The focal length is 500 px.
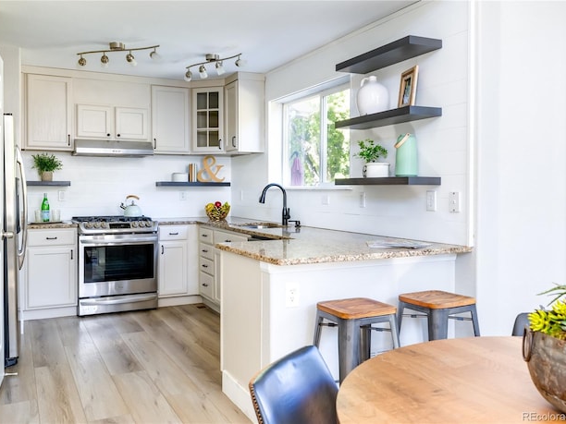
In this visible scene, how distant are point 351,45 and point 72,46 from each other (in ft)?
7.53

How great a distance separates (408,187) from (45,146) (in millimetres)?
3533

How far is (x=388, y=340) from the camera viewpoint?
2.77 meters

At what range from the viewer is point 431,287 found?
9.20ft

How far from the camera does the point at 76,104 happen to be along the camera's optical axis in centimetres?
499

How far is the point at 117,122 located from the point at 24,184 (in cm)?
200

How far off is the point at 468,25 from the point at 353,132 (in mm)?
1173

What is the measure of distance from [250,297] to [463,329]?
1225 mm

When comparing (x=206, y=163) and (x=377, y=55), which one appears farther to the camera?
(x=206, y=163)

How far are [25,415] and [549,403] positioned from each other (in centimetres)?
255

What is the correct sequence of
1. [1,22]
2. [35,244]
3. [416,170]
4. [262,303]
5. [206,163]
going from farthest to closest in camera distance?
[206,163] → [35,244] → [1,22] → [416,170] → [262,303]

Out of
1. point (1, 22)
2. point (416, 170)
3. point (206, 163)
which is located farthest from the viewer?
point (206, 163)

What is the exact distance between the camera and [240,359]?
275 centimetres

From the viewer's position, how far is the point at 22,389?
2.96m

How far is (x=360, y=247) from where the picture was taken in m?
2.78

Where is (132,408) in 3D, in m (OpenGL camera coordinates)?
(-0.81, -1.06, -2.70)

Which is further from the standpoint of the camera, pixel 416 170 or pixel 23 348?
pixel 23 348

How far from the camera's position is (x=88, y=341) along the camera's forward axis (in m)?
3.91

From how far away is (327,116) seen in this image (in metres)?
4.33

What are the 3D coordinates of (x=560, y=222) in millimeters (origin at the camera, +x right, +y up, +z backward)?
(1465, -54, -2644)

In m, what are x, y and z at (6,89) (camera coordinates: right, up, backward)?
(-2.33, 1.04, -4.26)

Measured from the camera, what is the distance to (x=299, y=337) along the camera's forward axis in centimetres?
250

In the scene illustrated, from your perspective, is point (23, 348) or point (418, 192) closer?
point (418, 192)
